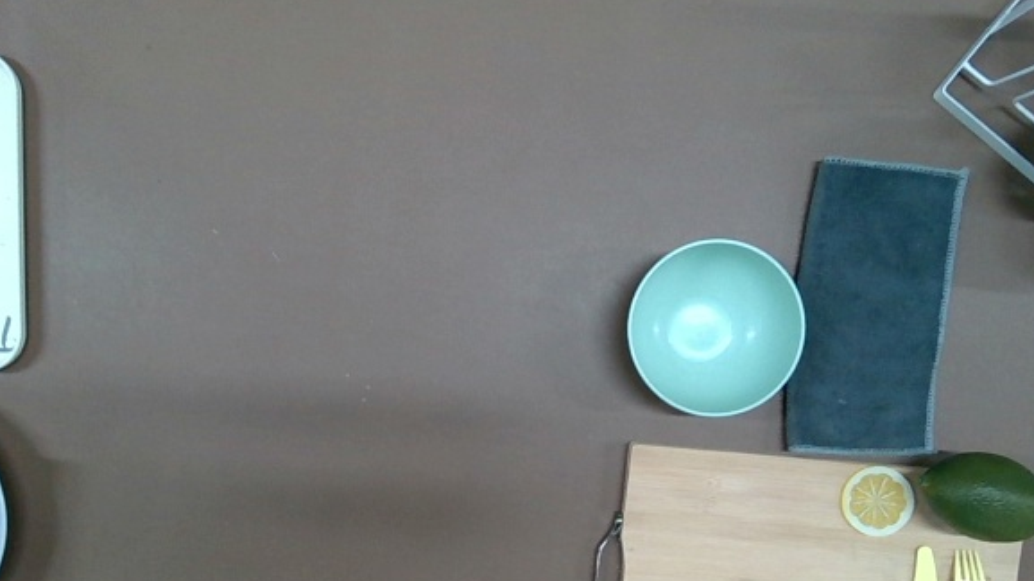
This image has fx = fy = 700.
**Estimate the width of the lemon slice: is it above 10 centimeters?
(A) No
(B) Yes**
A

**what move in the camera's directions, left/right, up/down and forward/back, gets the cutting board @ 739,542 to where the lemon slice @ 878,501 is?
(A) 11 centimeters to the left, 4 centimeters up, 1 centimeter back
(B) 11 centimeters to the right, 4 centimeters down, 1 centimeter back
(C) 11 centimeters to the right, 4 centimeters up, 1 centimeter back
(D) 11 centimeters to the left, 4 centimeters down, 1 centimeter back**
C

